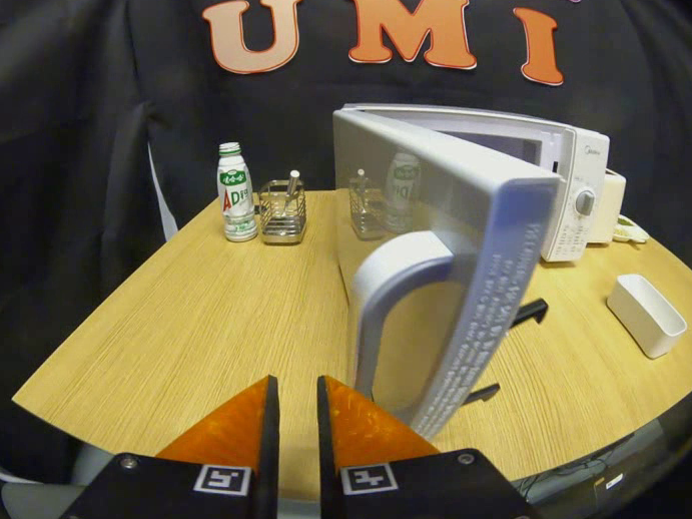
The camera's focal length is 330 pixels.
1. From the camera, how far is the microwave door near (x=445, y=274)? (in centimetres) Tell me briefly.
Close to 13.0 cm.
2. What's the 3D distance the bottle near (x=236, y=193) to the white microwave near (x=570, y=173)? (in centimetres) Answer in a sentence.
I'd say 55.7 cm.
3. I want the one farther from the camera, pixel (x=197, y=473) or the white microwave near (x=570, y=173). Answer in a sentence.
It's the white microwave near (x=570, y=173).
